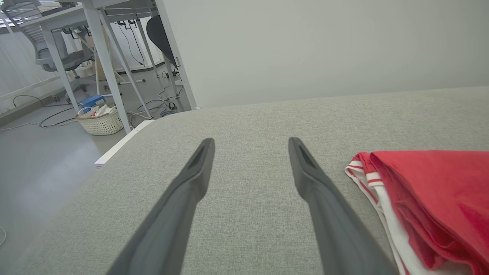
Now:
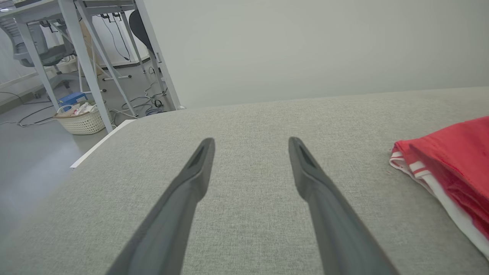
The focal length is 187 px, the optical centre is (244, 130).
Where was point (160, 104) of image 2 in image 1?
[174, 107]
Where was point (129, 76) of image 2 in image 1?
[143, 80]
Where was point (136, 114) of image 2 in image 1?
[151, 116]
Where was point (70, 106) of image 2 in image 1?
[90, 108]
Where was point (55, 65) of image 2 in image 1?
[73, 70]
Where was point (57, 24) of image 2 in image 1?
[77, 31]
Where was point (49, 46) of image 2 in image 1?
[68, 52]
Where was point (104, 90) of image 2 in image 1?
[120, 93]
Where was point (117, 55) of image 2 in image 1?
[132, 60]
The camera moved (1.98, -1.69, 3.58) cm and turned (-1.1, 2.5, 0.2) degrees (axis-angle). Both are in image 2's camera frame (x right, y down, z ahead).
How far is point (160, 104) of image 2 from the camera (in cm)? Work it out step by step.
In image 1: (174, 107)
Lens distortion: small
Corrected for the turn = (174, 107) rotated by (1.1, -2.5, -0.2) degrees = (164, 103)
Shift in x = 164 - 160 = 4 px, too small to triangulate
Depth ~ 147.6 cm
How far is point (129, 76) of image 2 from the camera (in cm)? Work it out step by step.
In image 1: (143, 80)
Lens distortion: small
Corrected for the turn = (143, 80) rotated by (1.1, -2.5, -0.2) degrees = (131, 75)
Shift in x = 131 - 129 = 2 px, too small to triangulate
Depth ~ 236.0 cm
